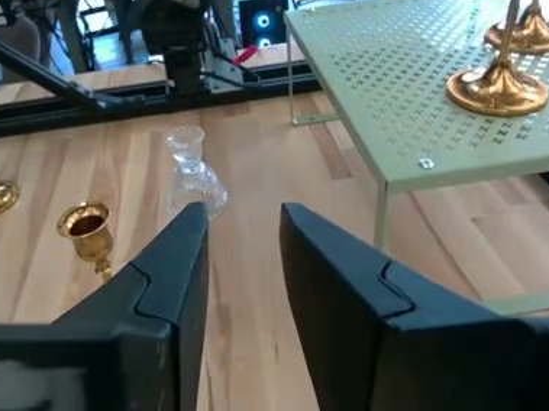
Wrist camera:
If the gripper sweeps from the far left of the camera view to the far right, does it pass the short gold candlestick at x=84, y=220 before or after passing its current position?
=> Before
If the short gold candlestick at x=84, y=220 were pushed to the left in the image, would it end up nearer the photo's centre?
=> No
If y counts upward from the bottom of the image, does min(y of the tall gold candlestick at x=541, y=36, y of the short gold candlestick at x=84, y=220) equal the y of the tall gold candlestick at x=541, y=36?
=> No
